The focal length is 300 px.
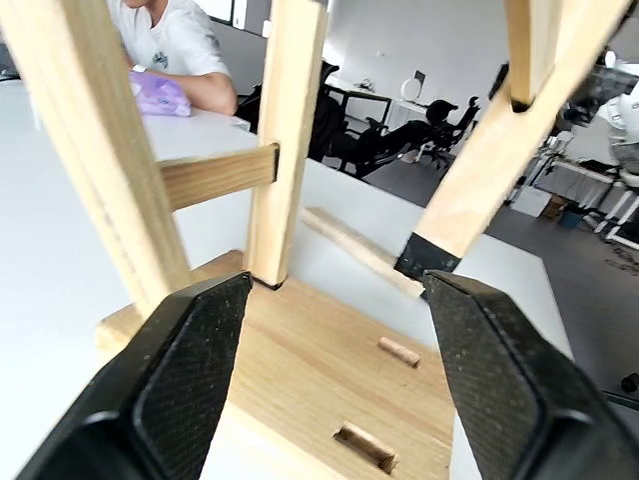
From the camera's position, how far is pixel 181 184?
0.159 m

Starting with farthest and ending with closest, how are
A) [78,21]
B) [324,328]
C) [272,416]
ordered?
[324,328]
[272,416]
[78,21]

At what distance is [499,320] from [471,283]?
0.019m

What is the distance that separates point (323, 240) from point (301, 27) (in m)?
0.252

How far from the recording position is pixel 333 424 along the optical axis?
0.630ft

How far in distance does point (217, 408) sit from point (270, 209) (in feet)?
0.623

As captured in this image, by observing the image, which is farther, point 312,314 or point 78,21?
point 312,314

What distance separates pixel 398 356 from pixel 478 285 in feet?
0.632

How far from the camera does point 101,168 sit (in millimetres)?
113

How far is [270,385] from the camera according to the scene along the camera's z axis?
0.203 meters

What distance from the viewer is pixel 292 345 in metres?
0.235

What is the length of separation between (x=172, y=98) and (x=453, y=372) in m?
0.796

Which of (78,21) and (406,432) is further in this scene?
(406,432)

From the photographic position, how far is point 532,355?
0.182 ft

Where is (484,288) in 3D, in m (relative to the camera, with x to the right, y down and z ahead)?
(0.039, 0.007, 0.075)

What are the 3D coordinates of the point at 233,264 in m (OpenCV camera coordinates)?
(-0.089, 0.005, 0.282)

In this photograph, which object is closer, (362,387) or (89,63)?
(89,63)

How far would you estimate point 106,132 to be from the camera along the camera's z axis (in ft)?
0.346

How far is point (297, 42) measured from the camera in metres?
0.199

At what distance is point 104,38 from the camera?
0.095m

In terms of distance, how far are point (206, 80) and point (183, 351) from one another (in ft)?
3.134

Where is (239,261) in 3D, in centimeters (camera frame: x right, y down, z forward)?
(-8.5, 0.2, 28.8)

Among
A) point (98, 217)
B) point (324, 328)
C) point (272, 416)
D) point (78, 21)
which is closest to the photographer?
point (78, 21)
